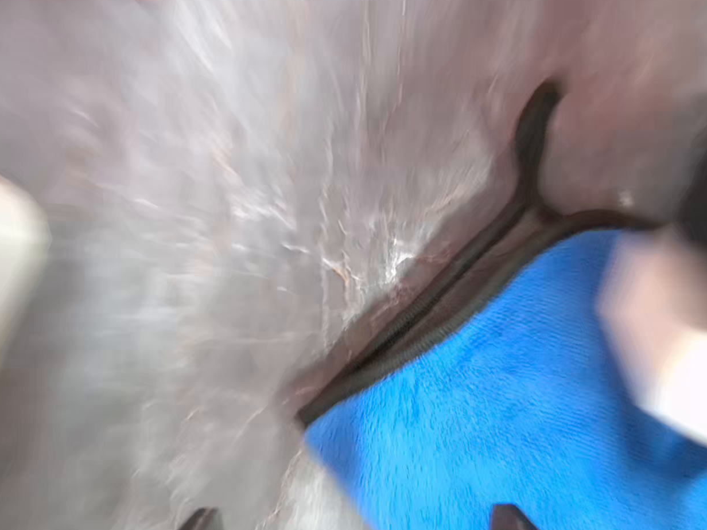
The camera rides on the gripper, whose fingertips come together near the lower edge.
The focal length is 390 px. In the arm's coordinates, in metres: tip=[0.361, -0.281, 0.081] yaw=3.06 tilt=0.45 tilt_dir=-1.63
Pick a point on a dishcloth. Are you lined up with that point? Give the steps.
Dishcloth: at (496, 410)
Where the gripper would land: (359, 426)
Gap right in the picture ≈ 0.059 m
Gap up in the picture ≈ 0.007 m
Picture right, in the arm's axes = (cos(yaw), sin(yaw)) = (cos(3.06), sin(3.06)) = (-0.997, 0.082)
Picture up, in the arm's axes = (-sin(yaw), cos(yaw)) = (-0.082, -0.997)
Move = gap right × picture right + gap up × picture up = 0.059 × (-0.997, 0.082) + 0.007 × (-0.082, -0.997) = (-0.059, -0.002) m
Goal = tip + move = (0.361, -0.281) + (-0.059, -0.002) = (0.302, -0.283) m
Length of the move = √((-0.059)² + (-0.002)²) = 0.059 m
Lined up (within 0.02 m)? 0.059 ≥ 0.02, so no
